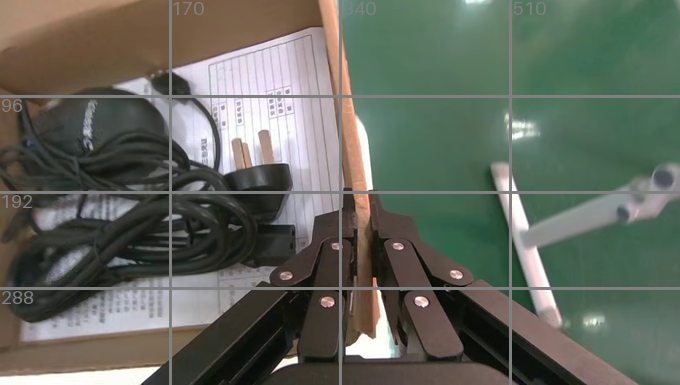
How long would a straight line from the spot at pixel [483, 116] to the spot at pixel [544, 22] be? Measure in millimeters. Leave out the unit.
441
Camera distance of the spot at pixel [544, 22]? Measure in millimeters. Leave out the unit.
1204
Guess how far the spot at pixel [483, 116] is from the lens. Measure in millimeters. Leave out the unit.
1115
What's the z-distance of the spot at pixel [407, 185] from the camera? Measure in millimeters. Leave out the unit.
1053
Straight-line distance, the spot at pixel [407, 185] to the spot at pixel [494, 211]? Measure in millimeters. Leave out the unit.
267
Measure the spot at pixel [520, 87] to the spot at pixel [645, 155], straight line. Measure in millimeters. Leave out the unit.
454
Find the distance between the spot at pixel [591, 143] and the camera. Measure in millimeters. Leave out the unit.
1114
